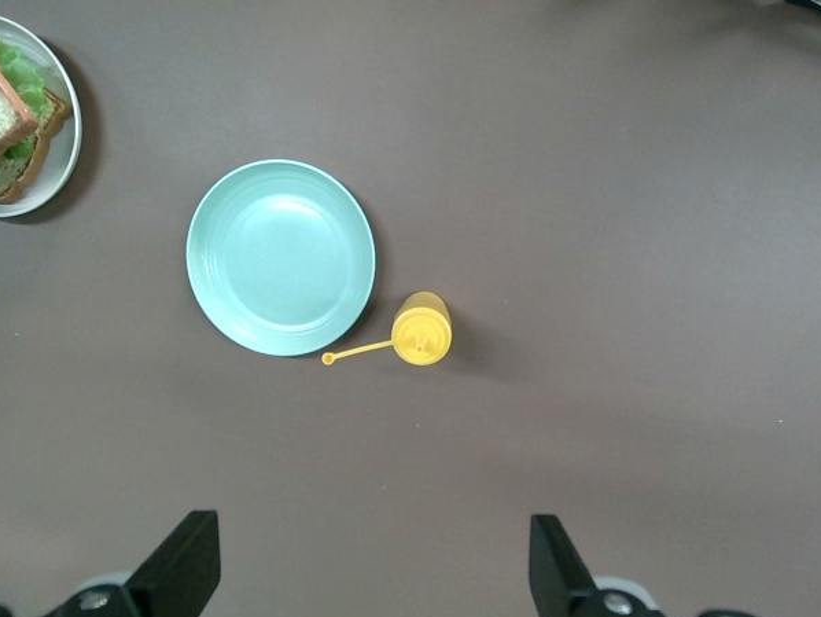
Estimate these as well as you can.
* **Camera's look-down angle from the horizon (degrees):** 82
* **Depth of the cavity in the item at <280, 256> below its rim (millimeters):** 19
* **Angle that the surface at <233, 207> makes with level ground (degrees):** 22
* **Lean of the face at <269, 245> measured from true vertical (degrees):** 89
